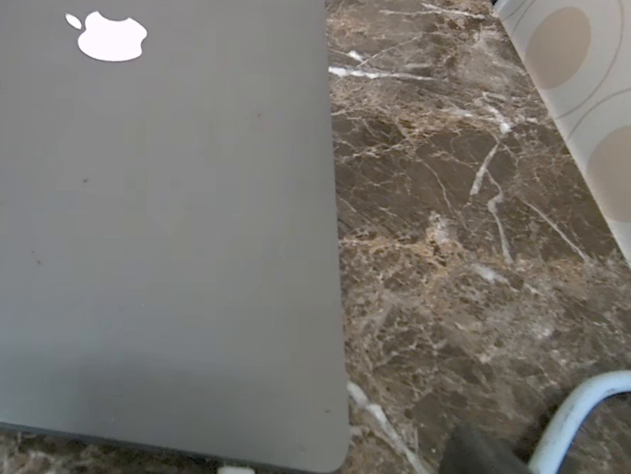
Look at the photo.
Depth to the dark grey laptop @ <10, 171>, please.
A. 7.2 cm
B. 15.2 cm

B

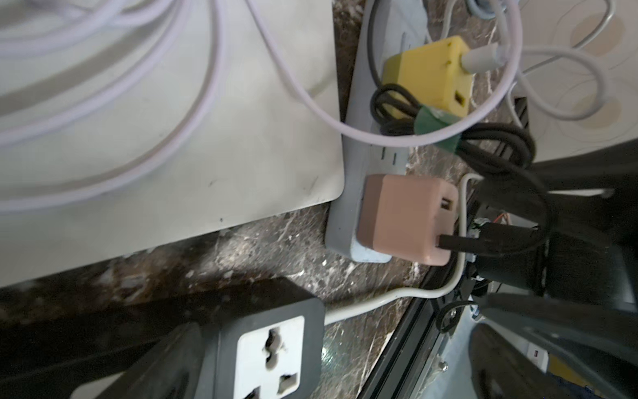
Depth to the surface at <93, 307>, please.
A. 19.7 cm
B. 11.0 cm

B

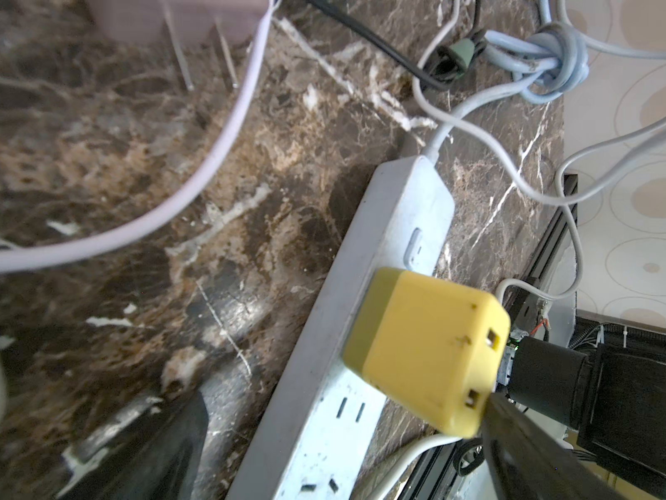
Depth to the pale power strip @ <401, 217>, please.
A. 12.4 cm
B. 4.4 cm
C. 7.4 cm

A

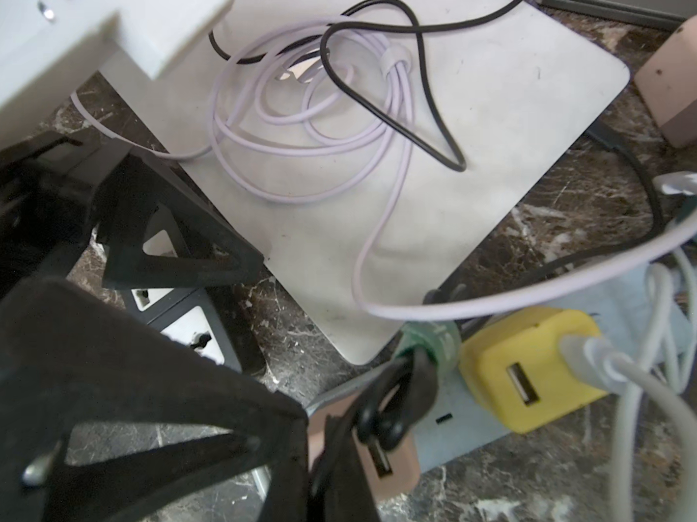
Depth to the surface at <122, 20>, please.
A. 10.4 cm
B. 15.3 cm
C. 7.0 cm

C

